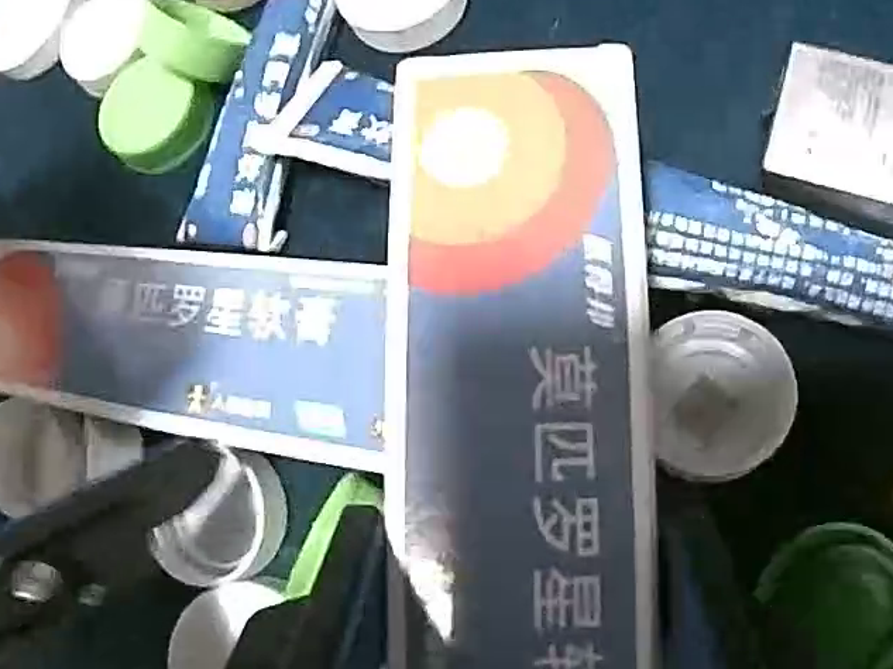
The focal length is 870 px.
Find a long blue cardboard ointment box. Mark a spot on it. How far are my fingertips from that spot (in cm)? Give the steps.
Where the fingertips would meet: pixel (520, 582), depth ≈ 12.9 cm
Long blue cardboard ointment box: pixel (521, 449), depth ≈ 11.9 cm
Ahead = object depth - fingertip depth = 11.9 - 12.9 = -1.0 cm
Right of the fingertips ≈ 0.0 cm
Down from the fingertips ≈ -2.2 cm
Distance = √(ahead² + right² + down²) = √((-1.0)² + 0.0² + (-2.2)²) = 2.4 cm
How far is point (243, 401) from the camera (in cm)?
17.3
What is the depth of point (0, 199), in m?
0.24
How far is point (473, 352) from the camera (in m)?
0.12
